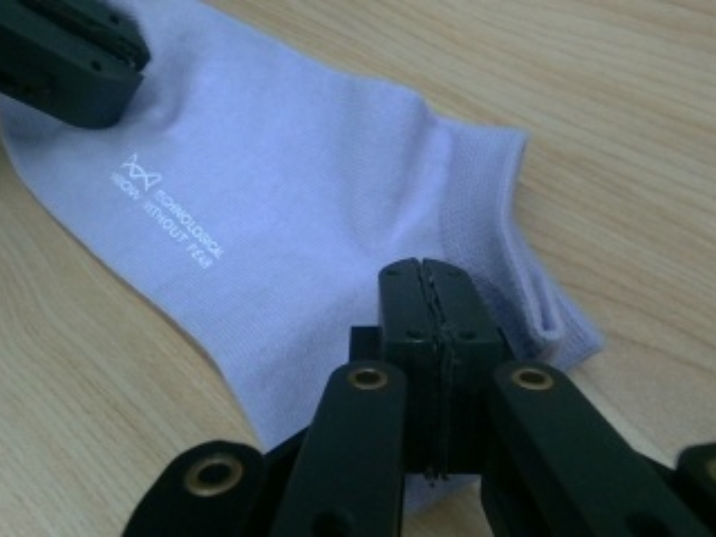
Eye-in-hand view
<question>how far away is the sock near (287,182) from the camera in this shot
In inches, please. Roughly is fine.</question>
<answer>About 5 inches from the camera.</answer>
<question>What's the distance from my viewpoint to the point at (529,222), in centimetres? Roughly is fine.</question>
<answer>The point at (529,222) sits about 12 centimetres away.</answer>
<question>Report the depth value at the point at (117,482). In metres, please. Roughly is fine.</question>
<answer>About 0.11 metres.</answer>
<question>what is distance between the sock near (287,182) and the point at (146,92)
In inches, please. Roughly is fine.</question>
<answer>About 3 inches apart.</answer>
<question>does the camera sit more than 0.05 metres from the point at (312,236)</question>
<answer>Yep.</answer>
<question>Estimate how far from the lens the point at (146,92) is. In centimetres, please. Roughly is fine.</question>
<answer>Estimated at 15 centimetres.</answer>
